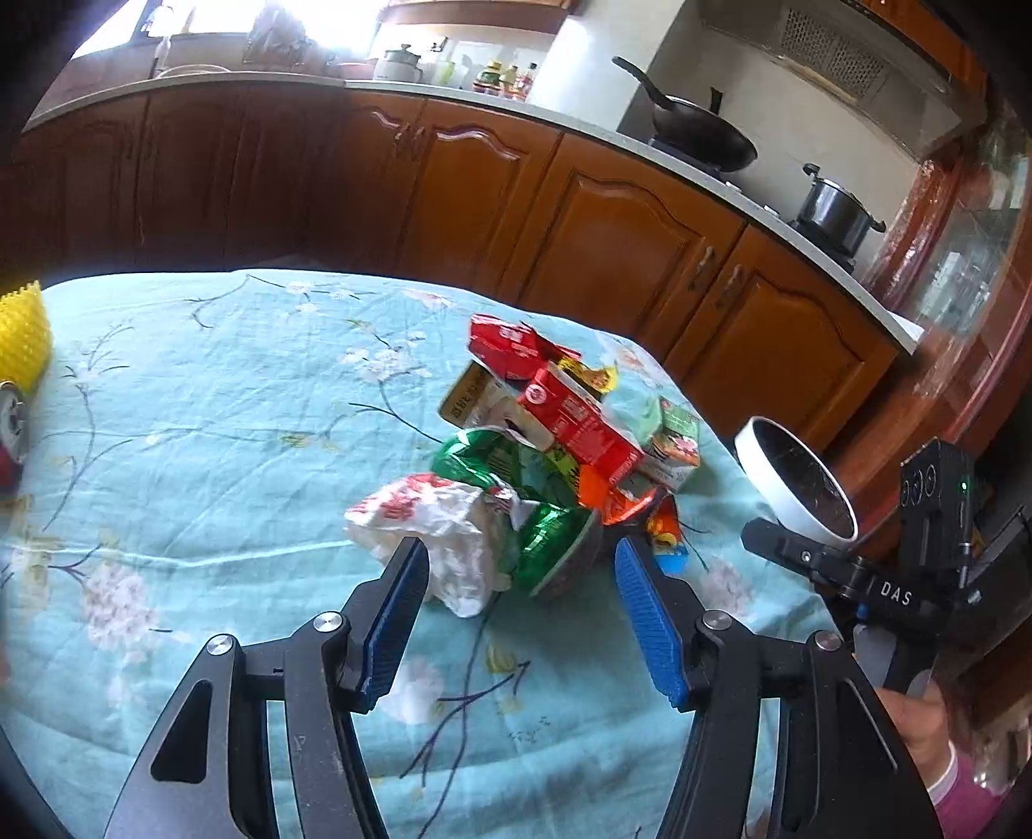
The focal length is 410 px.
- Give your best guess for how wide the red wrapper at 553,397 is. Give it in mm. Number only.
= 33
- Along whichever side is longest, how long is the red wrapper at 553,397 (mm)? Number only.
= 84
